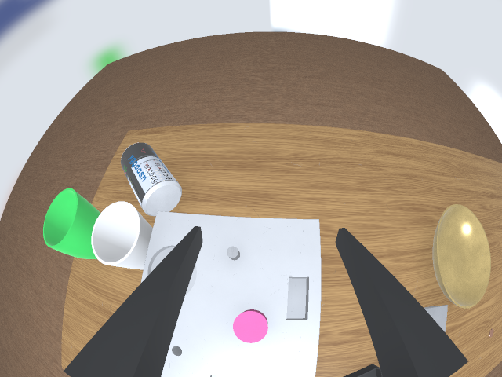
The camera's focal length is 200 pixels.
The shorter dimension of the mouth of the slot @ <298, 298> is 1.8 cm.
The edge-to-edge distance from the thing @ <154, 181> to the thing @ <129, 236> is 2.0 cm.
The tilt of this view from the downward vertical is 31°.
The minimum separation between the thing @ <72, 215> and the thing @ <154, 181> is 6.7 cm.
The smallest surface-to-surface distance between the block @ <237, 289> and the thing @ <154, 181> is 4.3 cm.
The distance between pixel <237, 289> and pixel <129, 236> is 17.5 cm.
